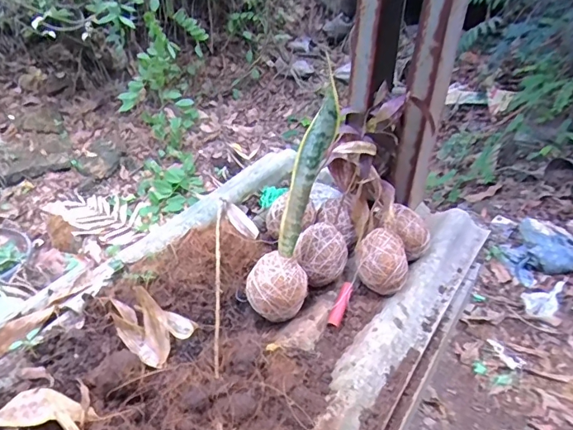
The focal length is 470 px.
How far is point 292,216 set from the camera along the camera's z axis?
0.504 m

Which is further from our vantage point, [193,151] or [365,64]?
[193,151]

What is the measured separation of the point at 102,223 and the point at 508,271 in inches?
68.65

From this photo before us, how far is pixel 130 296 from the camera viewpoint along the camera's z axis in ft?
1.657

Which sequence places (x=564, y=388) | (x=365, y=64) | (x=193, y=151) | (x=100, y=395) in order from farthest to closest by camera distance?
(x=193, y=151), (x=564, y=388), (x=365, y=64), (x=100, y=395)

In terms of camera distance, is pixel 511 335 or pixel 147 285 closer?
pixel 147 285

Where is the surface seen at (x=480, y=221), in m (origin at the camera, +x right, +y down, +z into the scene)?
(0.760, 0.024, 1.842)

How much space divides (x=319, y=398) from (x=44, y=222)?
2.128 meters

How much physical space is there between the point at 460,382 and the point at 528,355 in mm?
251

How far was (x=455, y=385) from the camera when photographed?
4.133 feet

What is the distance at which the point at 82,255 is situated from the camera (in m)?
2.091

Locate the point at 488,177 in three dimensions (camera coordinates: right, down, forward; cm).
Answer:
(88.0, -16.4, 204.5)

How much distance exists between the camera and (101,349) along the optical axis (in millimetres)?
478

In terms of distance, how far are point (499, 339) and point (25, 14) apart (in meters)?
2.598

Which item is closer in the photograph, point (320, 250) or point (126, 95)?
point (320, 250)

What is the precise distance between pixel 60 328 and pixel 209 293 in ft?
0.535

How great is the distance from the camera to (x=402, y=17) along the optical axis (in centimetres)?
60.8

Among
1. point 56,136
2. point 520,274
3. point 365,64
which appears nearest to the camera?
point 365,64

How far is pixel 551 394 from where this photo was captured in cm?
123.4

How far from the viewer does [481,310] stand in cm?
146.5

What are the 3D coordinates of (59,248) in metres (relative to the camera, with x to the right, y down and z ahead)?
(-1.018, 0.150, 2.101)

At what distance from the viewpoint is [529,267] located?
5.145 ft

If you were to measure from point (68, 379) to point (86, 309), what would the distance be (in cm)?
8.1
